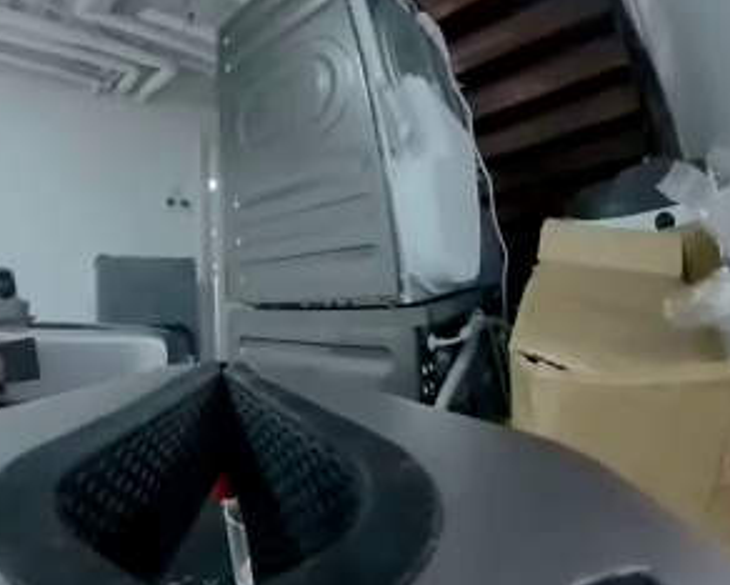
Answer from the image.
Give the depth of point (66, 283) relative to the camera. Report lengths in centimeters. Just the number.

163.9

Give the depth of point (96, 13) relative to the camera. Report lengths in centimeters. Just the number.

115.2

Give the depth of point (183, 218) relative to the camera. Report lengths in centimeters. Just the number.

227.0

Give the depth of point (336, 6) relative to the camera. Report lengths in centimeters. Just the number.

66.5

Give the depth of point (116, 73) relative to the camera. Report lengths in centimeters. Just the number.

166.7

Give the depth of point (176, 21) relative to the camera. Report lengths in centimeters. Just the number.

139.5

